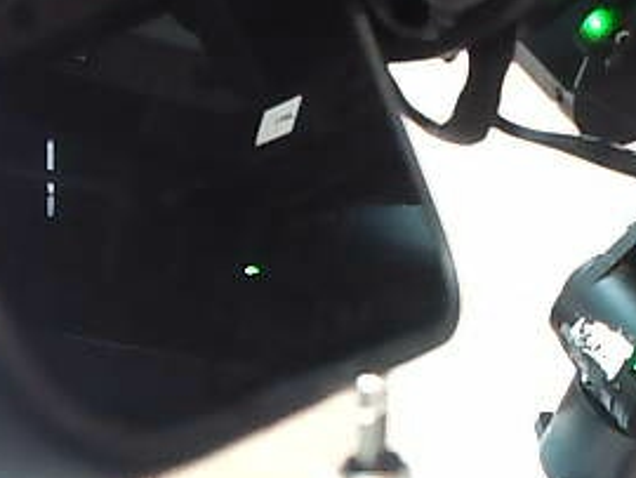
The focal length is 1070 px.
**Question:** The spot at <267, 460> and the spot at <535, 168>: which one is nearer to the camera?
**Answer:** the spot at <267, 460>

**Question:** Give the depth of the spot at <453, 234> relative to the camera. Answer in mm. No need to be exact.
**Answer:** 685 millimeters

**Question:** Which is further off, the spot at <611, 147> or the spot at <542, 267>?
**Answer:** the spot at <542, 267>

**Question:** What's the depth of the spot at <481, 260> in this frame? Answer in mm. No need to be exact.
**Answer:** 670 millimeters

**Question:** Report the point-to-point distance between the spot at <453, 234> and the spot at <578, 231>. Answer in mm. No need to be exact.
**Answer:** 96 millimeters

